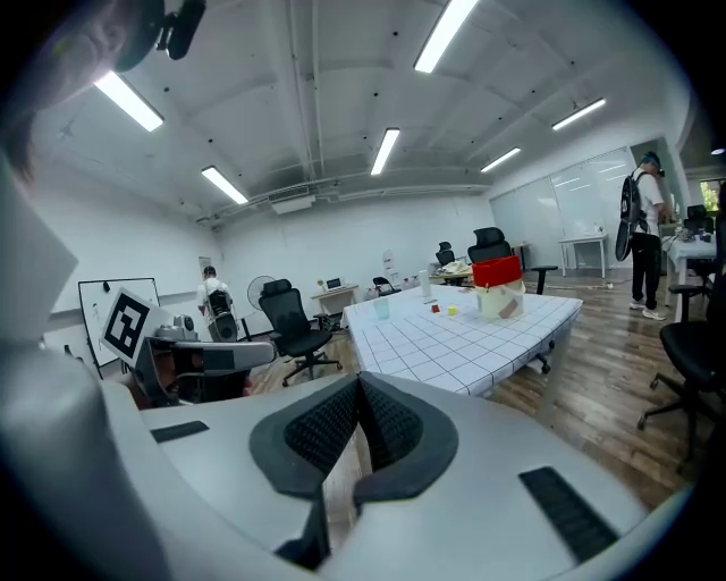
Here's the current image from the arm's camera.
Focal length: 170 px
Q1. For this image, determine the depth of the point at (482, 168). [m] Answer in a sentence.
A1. It's about 3.4 m away.

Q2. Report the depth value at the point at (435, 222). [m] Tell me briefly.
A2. About 4.6 m from the camera.

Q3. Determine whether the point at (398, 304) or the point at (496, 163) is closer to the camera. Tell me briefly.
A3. Looks like the point at (398, 304).

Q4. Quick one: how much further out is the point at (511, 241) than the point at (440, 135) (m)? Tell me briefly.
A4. About 1.2 m.

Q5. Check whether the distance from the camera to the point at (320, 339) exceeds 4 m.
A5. no

